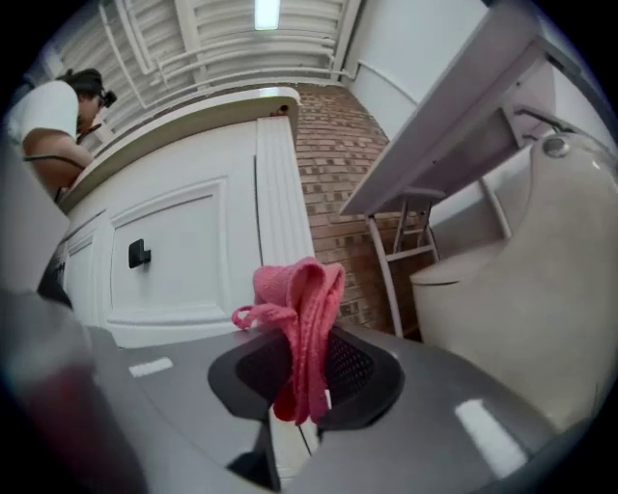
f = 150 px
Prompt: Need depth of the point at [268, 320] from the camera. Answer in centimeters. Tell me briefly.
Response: Depth: 7.9 centimeters.

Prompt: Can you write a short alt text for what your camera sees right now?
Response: A gripper holds a folded pink cloth in front of a white cabinet, with a white folding table off to the right.

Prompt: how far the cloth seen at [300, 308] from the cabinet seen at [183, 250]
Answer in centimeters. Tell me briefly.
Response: Somewhere around 14.3 centimeters.

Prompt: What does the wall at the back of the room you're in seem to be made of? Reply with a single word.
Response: Brick

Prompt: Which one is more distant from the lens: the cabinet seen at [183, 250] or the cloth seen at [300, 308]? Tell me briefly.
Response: Probably the cabinet.

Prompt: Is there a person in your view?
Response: Yes, someone in a light-coloured top is at the left side of the view.

